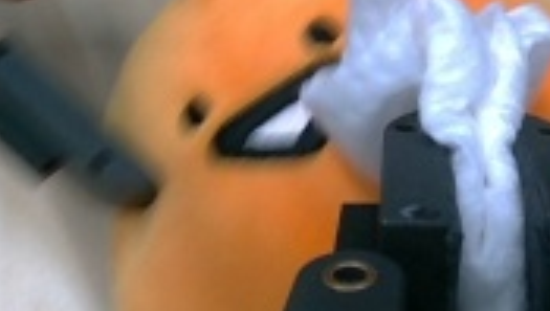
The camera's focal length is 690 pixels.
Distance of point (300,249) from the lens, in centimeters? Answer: 10.7 centimeters.
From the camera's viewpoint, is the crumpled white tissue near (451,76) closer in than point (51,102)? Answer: Yes.
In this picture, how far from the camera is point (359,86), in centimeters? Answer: 10.8 centimeters.
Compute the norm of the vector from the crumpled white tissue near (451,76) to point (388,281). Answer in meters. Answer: 0.041 meters.
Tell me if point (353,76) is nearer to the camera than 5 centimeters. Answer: No.
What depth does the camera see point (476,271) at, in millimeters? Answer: 83 millimeters.
